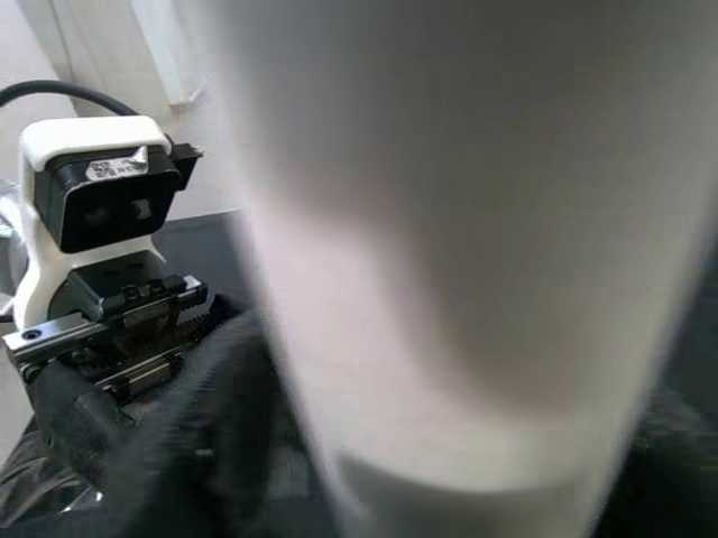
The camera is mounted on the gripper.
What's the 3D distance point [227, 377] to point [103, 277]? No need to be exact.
About 13 cm.

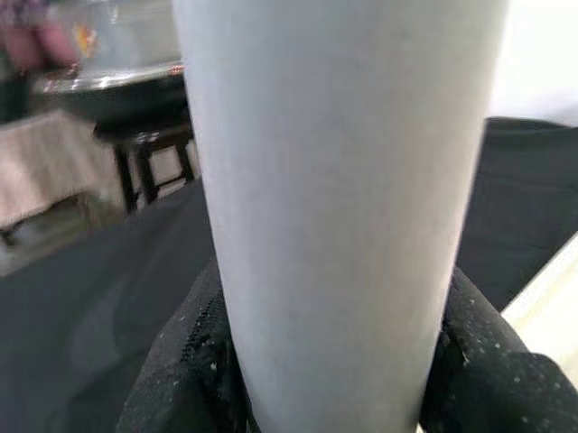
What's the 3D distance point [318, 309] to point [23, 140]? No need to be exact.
About 103 cm.

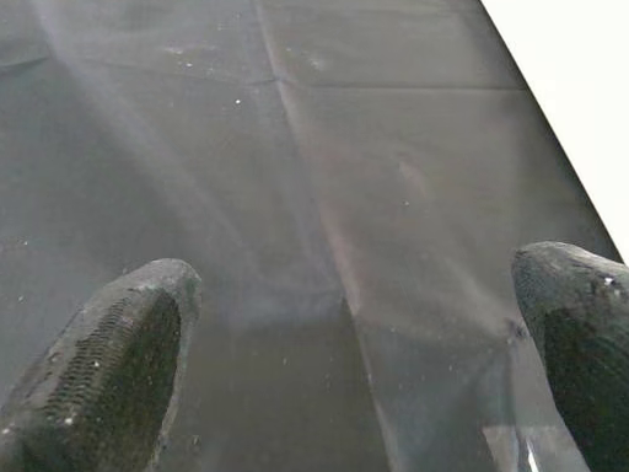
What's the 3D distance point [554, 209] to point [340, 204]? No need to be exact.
About 11 cm.

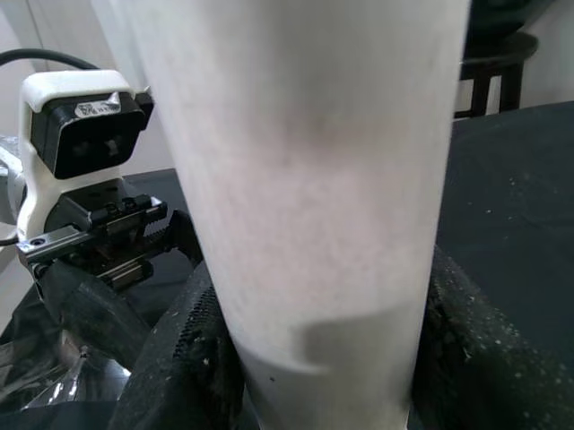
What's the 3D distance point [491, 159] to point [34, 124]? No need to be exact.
About 36 cm.

